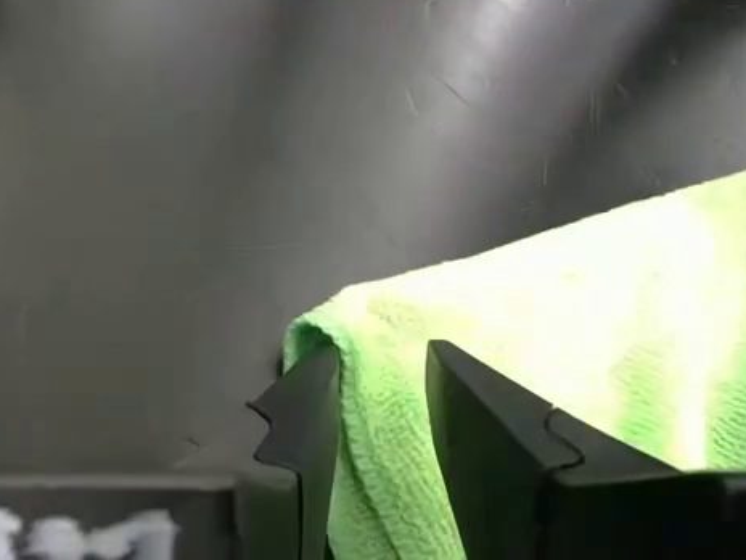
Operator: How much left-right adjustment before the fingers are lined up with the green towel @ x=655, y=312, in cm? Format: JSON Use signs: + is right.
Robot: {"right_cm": 8.6}
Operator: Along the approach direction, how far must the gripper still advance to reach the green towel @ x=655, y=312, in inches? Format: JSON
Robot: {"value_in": 1.8}
